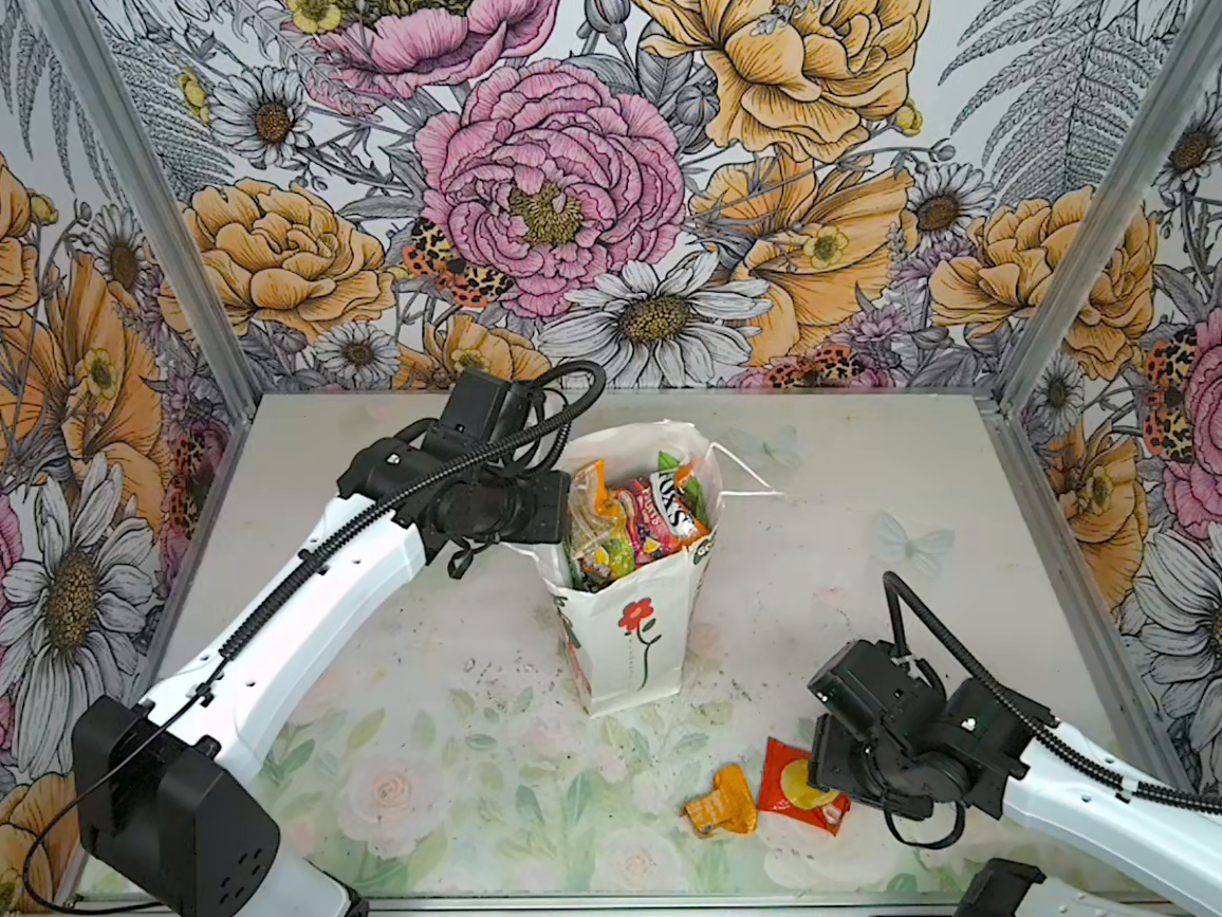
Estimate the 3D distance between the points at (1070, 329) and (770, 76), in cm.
58.3
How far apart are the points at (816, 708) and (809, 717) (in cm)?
1.7
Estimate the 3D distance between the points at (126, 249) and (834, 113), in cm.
85.4
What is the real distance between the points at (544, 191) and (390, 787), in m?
0.721
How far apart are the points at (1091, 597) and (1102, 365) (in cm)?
31.0
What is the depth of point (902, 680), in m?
0.625
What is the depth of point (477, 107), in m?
0.929
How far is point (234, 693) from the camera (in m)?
0.441
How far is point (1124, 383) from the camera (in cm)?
102.9
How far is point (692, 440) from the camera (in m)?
0.857
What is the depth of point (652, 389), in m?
1.280
